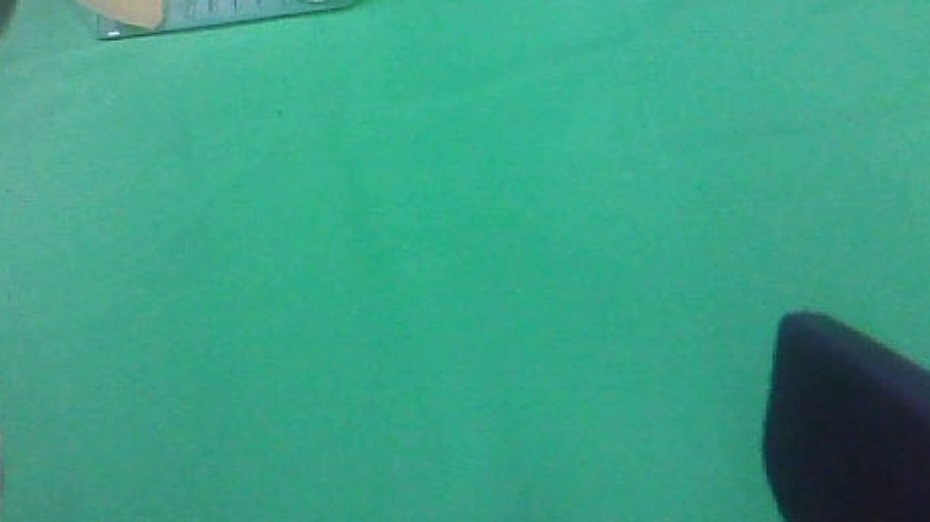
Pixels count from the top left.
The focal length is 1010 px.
forward distance from the fingertips along the approach axis to the green cloth at (368, 308): 21.1cm
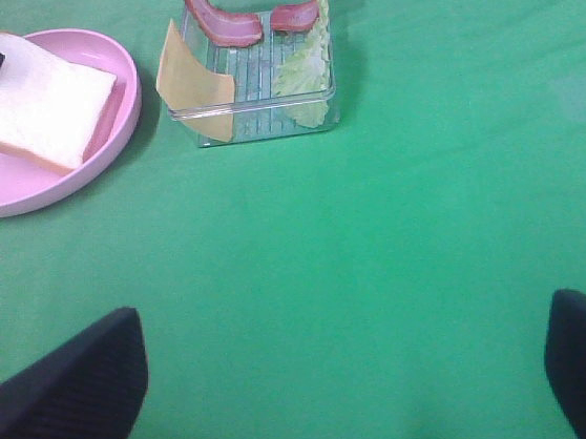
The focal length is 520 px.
forward distance from the fingertips along the approach axis to the bread slice at (53, 97): 36.9cm
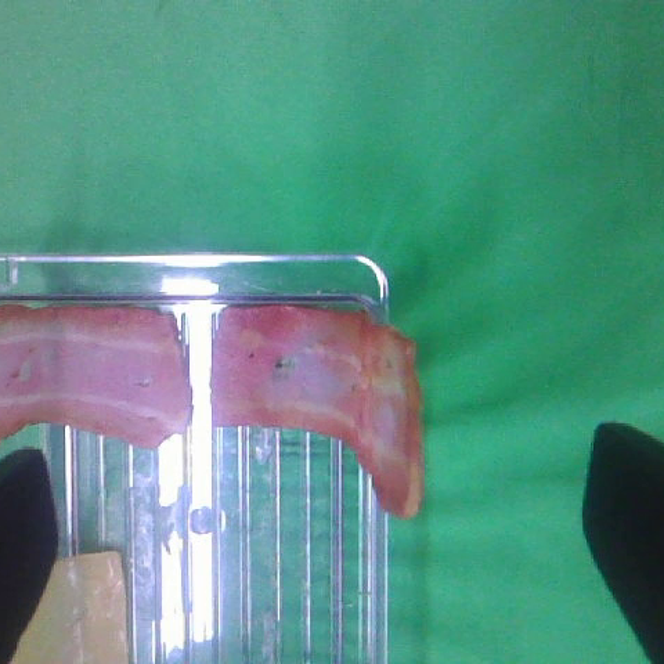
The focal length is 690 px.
forward distance from the fingertips along the approach axis to the green cloth at (534, 159): 13.6cm
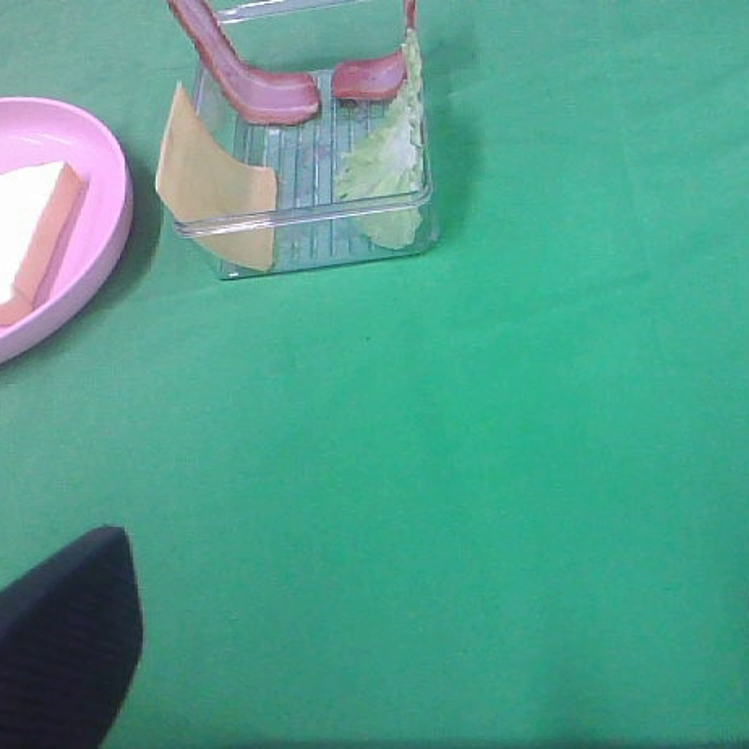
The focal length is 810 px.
forward distance from the fingertips along the approach axis to the green cloth at (445, 493): 21.1cm
